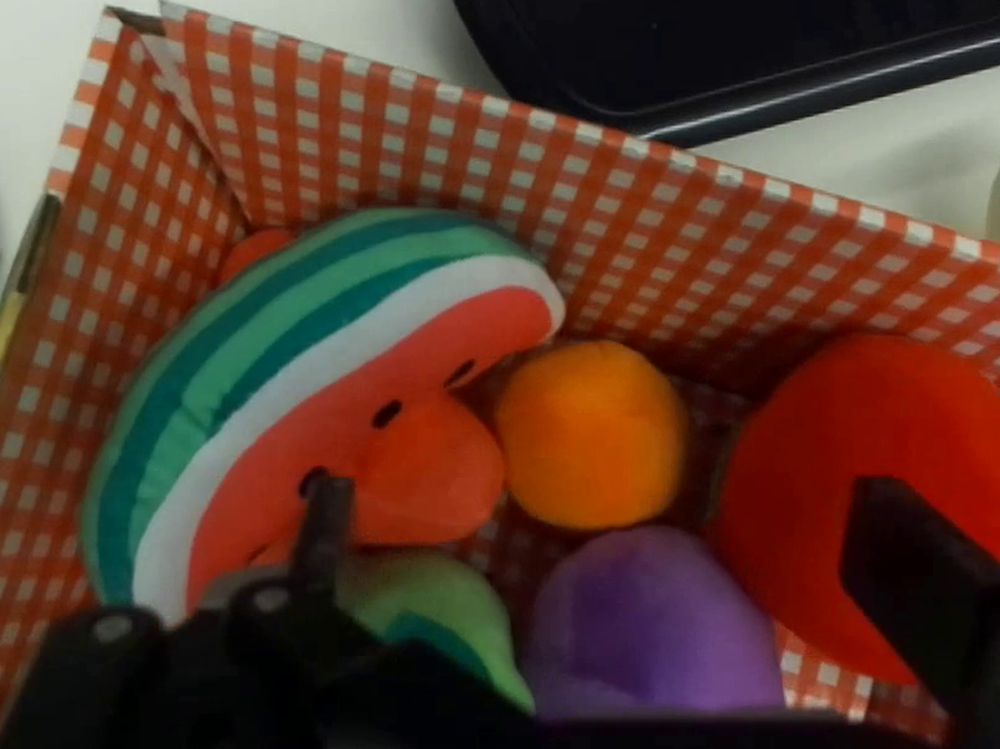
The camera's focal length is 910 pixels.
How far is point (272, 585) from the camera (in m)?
0.12
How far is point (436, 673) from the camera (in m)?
0.09
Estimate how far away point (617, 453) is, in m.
0.24
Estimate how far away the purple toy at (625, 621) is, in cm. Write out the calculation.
True span ≈ 5.8 cm
Edge pixels: (529, 624), (768, 618)
Span in the image = √((768 − 529)² + (624 − 618)²) = 239 px
Depth = focal length × true span / span in the image = 910 × 5.8 / 239 = 22.1 cm
